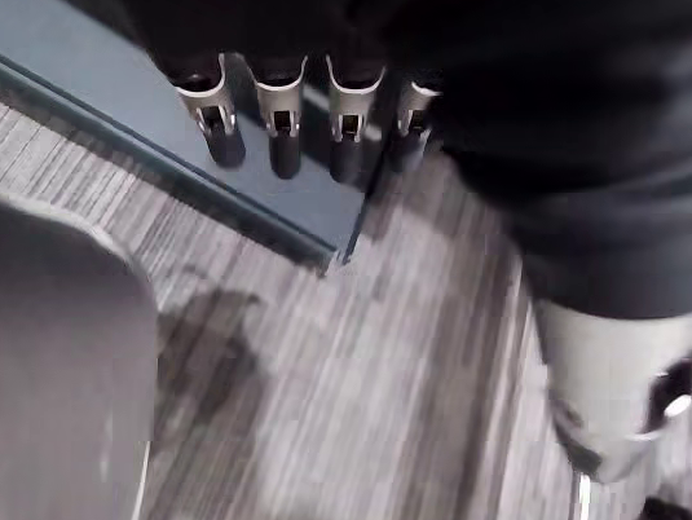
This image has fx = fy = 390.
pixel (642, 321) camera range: 9.0 centimeters
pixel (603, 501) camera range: 86.2 centimeters
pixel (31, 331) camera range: 15.0 centimeters
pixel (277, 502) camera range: 55.5 centimeters
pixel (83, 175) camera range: 52.1 centimeters
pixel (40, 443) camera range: 15.0 centimeters
